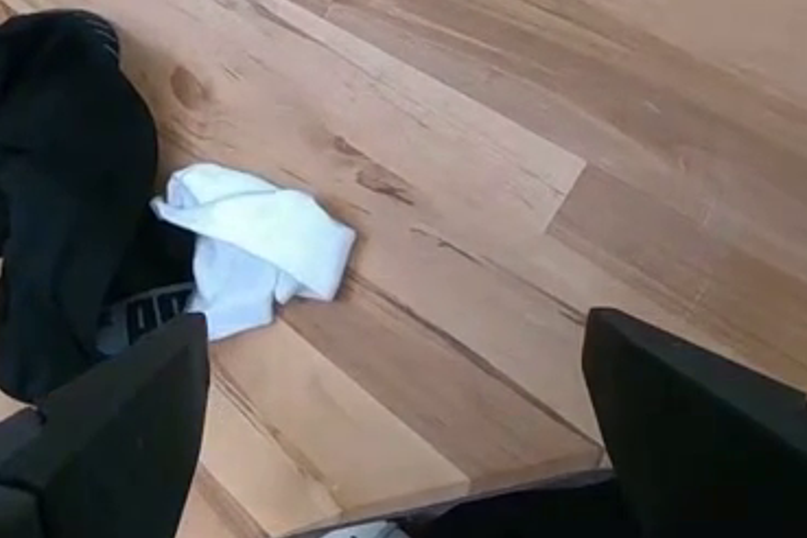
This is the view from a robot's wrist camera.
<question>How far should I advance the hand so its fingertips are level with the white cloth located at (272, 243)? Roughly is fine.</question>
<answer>201 millimetres</answer>
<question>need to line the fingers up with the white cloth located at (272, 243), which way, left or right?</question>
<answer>left</answer>
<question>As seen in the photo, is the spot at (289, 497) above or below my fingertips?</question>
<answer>below</answer>
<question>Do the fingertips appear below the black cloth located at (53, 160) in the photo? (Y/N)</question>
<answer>Y</answer>
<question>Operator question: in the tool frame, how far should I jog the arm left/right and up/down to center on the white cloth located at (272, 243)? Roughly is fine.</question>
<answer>left: 43 millimetres, down: 69 millimetres</answer>
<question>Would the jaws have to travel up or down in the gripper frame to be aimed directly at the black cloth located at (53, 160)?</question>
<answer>down</answer>
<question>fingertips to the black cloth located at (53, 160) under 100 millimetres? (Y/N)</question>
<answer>N</answer>
